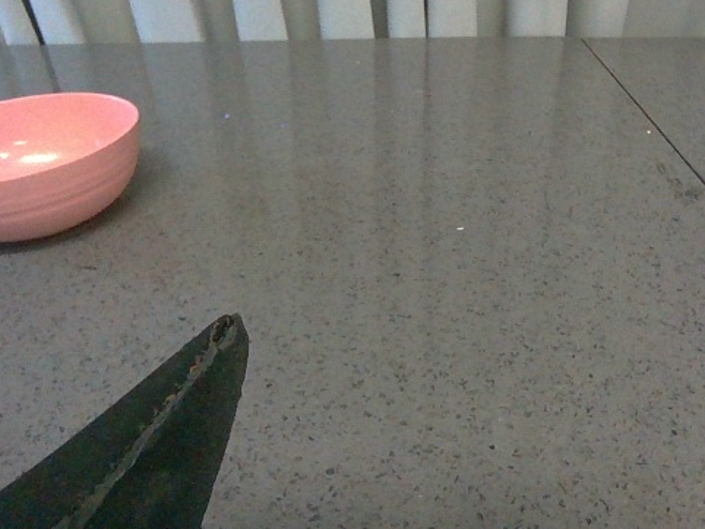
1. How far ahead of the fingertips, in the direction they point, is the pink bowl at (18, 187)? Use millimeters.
178
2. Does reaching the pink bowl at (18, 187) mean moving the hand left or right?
left
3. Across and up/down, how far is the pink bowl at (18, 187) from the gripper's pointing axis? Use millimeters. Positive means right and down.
[-210, 73]
